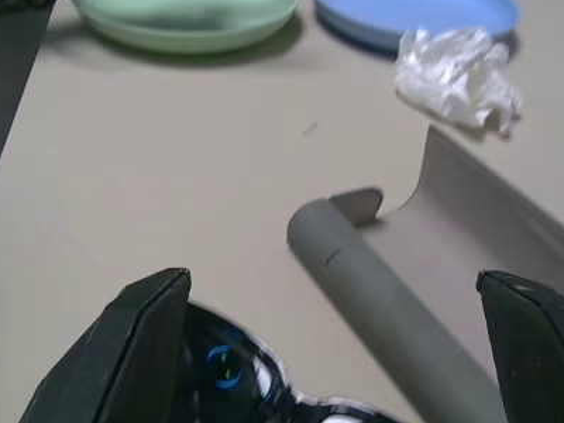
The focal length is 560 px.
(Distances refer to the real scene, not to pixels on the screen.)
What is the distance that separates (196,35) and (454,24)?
9.65 inches

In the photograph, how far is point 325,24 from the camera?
1.661ft

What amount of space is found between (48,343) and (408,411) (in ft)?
0.49

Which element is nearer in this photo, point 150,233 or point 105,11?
point 150,233

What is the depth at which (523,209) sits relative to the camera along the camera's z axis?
25.6 cm

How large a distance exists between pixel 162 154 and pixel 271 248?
9.9 cm

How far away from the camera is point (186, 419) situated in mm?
199

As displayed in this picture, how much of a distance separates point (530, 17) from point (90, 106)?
449 millimetres

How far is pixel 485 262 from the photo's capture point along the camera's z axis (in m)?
0.28

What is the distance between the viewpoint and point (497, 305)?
4.52 inches

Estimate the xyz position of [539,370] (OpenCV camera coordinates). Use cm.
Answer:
(4.5, 2.8, 9.6)

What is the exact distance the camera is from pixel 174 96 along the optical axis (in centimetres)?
38.6

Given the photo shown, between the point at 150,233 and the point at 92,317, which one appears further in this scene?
the point at 150,233

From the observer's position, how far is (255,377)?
20.7cm

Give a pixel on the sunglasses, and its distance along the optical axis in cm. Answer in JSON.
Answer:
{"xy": [254, 391], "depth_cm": 20.3}

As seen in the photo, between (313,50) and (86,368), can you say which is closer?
(86,368)

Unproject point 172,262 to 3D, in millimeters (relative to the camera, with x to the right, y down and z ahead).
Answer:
(-52, 25, 266)

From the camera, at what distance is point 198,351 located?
0.22m
